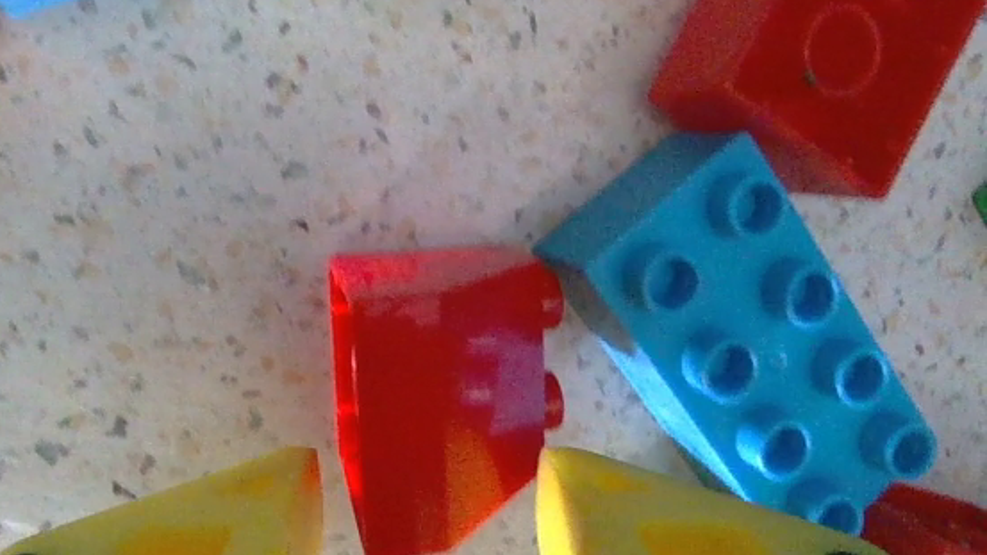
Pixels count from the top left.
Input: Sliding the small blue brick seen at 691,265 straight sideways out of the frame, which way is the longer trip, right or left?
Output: left
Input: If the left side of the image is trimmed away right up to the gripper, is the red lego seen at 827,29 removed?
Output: no
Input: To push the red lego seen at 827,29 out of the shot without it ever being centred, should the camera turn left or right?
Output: left
